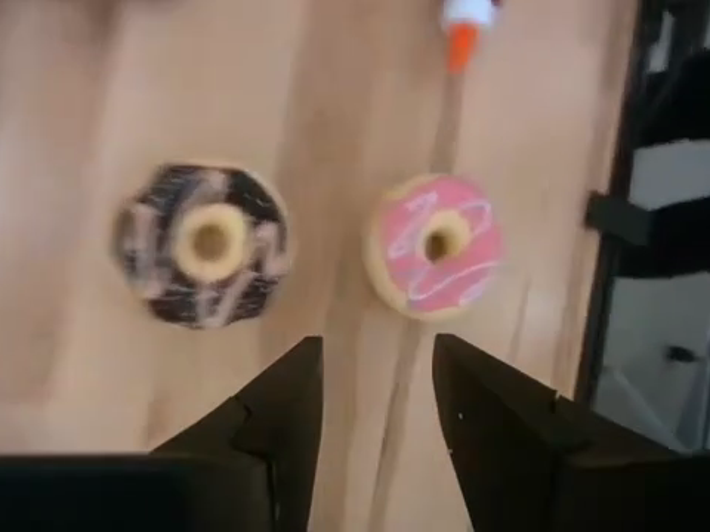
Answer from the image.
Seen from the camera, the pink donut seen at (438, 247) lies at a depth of 271 mm.
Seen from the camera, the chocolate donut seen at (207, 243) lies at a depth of 218 mm.
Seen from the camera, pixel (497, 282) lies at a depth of 312 mm.
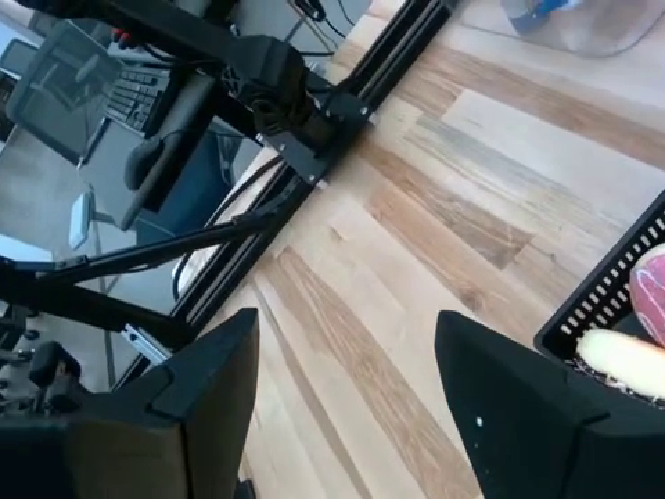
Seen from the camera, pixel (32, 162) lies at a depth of 4413 mm.
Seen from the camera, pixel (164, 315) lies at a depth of 662 mm.
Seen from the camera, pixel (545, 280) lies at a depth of 378 mm.
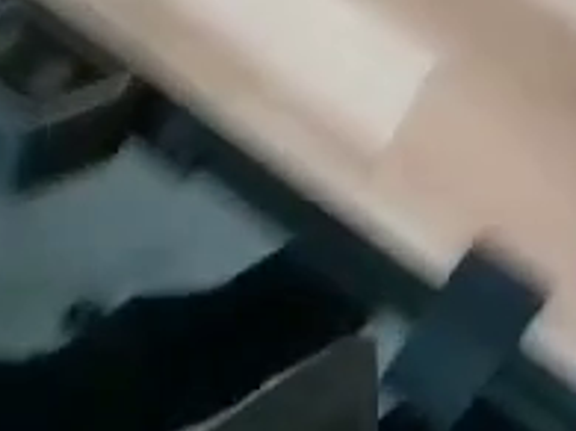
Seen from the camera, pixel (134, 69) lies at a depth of 294 mm.
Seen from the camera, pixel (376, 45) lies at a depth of 254 mm.
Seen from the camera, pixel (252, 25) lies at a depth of 271 mm.
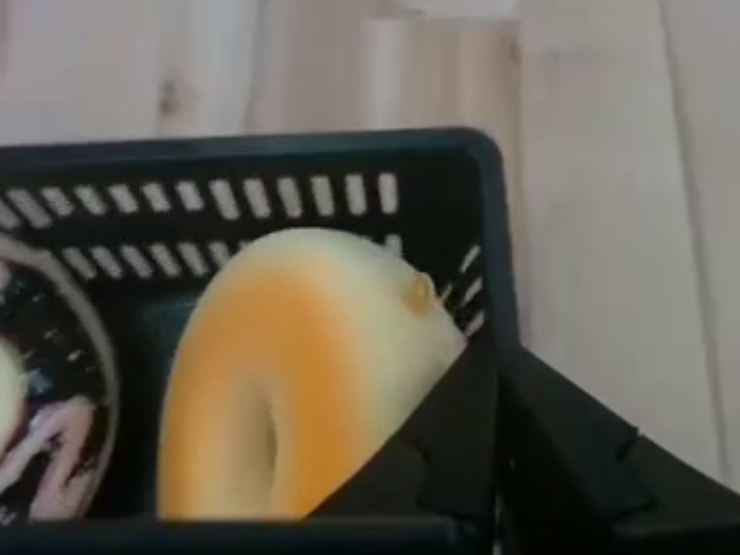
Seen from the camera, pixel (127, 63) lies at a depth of 214 mm.
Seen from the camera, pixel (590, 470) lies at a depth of 65 mm.
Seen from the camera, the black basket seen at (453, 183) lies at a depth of 139 mm.
